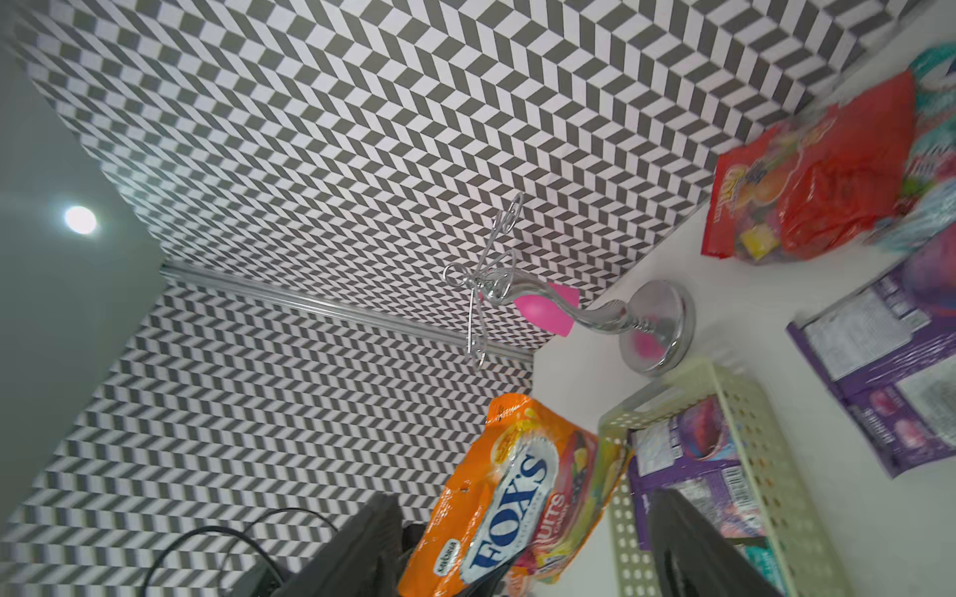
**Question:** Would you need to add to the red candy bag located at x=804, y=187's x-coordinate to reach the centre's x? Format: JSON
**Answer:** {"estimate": "no"}

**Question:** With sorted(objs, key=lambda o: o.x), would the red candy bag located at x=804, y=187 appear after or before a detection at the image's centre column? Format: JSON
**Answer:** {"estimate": "after"}

